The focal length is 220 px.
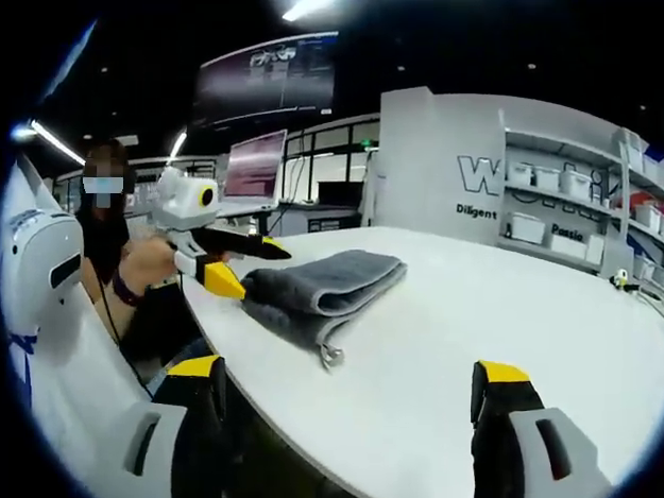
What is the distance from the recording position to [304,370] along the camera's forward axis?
0.661ft

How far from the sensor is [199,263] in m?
0.195

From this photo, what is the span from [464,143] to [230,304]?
3.038 meters

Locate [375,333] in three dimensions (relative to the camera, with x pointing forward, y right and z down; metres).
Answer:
(0.271, 0.055, 0.109)

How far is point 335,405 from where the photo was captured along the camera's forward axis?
158mm

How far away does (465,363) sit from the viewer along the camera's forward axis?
19.9 cm

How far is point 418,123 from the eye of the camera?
2.588 meters

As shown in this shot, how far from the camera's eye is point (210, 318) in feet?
0.915

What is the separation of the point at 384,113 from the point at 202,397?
3.587 metres

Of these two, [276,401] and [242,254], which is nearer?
[276,401]

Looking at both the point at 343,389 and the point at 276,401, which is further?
the point at 343,389

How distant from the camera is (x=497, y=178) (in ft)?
6.804

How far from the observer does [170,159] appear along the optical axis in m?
4.572

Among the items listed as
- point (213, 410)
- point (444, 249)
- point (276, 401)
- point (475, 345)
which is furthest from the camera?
point (444, 249)

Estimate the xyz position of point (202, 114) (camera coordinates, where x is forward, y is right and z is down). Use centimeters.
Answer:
(67.4, -52.6, -54.7)

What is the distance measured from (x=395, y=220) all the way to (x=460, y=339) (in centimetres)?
296.4

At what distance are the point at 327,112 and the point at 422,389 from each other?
70.3 centimetres

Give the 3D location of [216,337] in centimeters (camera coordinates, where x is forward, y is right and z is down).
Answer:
(23.9, -14.6, 10.8)

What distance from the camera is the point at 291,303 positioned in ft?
0.835

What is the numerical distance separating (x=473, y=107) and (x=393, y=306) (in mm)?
3122

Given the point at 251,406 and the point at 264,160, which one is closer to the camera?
the point at 251,406

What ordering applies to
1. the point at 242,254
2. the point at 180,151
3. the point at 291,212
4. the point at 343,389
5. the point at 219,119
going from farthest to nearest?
the point at 180,151
the point at 291,212
the point at 219,119
the point at 242,254
the point at 343,389

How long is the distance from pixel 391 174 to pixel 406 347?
3.078 metres
